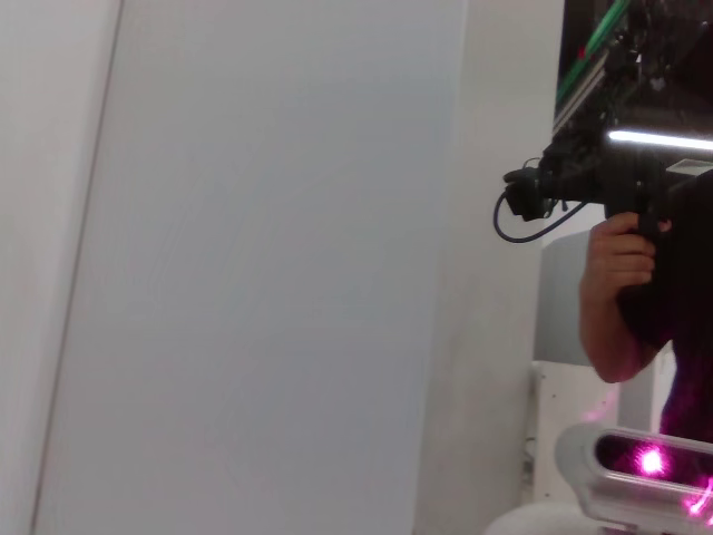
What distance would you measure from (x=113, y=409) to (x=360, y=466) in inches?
10.43

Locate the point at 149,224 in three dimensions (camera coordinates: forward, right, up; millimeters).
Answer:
(736, -215, 50)

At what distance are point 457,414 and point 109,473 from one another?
82.9 centimetres

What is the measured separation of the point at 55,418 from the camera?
718mm

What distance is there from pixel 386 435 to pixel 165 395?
233mm

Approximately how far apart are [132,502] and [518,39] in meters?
1.144

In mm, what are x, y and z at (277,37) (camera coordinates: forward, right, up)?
(734, -76, 251)

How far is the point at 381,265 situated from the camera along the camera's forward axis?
27.63 inches

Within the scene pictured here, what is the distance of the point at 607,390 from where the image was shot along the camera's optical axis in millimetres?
1346

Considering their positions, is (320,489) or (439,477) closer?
(320,489)

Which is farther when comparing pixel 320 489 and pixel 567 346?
pixel 567 346

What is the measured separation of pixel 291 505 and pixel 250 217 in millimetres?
299

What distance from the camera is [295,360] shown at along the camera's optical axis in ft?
2.303

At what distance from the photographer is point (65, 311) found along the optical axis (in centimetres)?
73.3

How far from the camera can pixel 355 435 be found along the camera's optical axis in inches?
27.03

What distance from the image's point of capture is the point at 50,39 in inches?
25.77

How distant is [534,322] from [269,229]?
857 mm

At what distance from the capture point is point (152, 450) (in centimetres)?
70.7

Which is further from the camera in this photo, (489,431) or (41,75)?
(489,431)

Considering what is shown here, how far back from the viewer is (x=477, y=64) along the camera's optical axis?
55.59 inches

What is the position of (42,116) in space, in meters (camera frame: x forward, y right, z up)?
(0.655, -0.292, 0.148)
